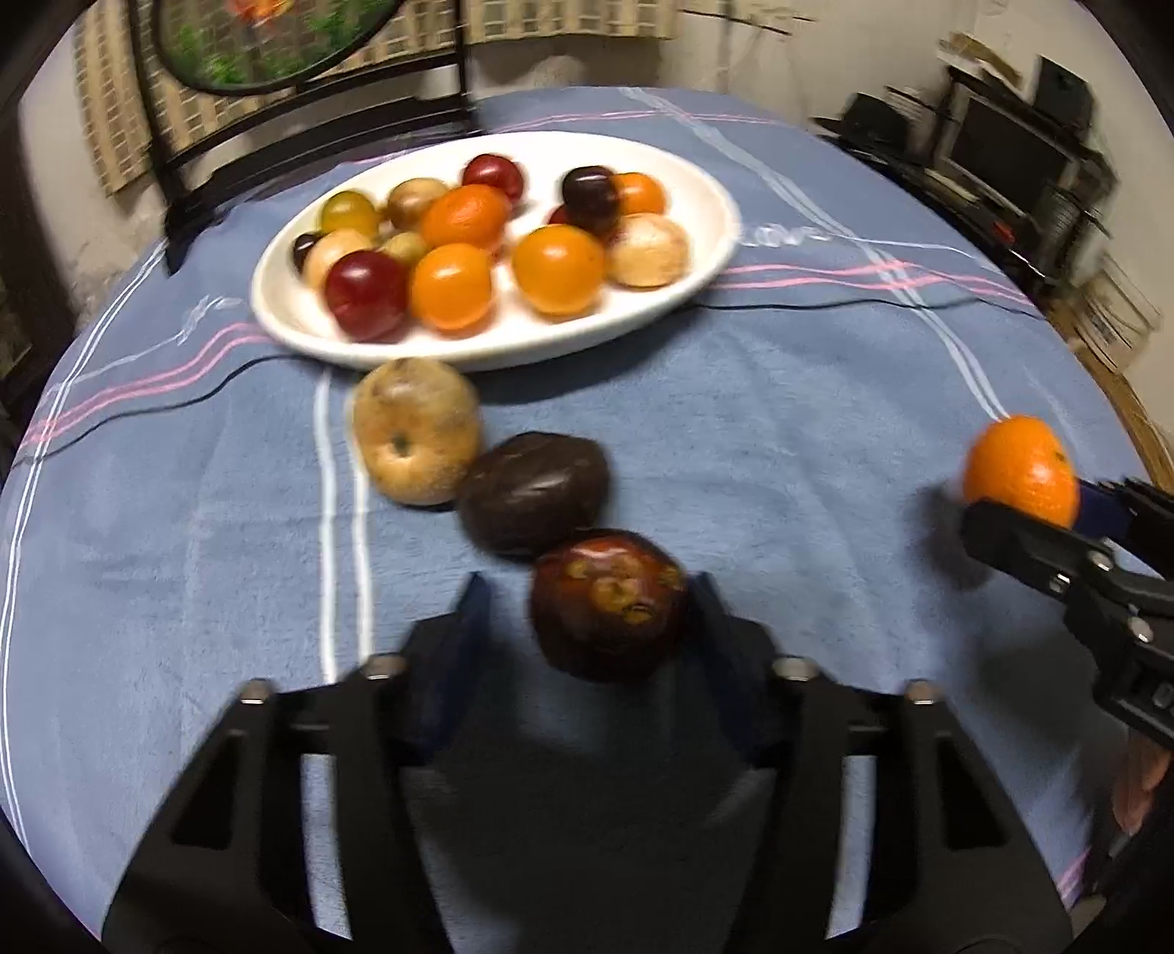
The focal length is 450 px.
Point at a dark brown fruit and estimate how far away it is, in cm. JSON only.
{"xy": [534, 503], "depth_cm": 10.7}
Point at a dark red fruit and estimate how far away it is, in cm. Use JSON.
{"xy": [610, 606], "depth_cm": 10.3}
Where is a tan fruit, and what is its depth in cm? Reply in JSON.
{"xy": [417, 430], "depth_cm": 11.9}
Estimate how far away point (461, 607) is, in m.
0.098
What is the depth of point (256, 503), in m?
0.137
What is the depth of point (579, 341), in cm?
14.7
